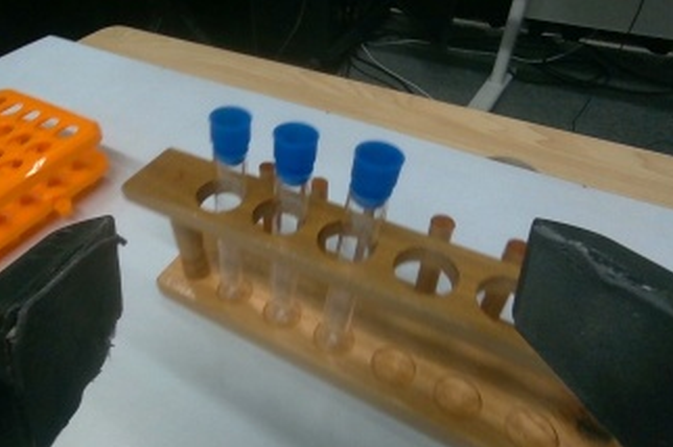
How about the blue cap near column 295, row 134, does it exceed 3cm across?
nope

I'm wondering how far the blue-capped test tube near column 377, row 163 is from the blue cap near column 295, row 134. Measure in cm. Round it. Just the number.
3

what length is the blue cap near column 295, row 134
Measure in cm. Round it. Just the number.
2

